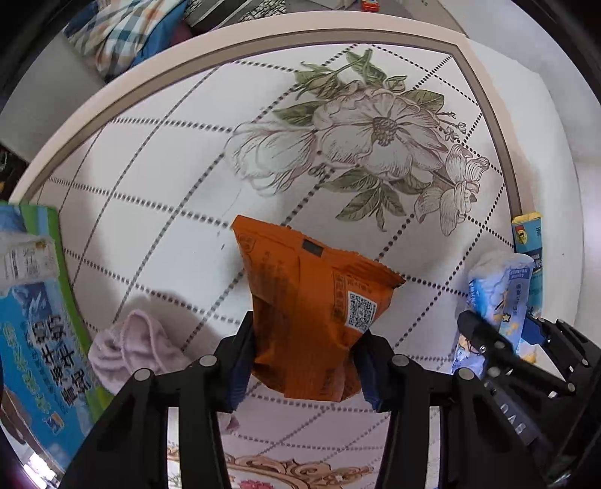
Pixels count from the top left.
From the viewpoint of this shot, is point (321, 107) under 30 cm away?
Yep
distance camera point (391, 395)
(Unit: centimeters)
Approx. 6.2 cm
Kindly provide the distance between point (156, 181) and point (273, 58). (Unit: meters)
Approx. 0.117 m
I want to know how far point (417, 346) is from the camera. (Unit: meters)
Approx. 0.150 m
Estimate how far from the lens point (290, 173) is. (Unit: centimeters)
Approx. 12.9 cm
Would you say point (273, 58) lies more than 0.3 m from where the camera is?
Nope
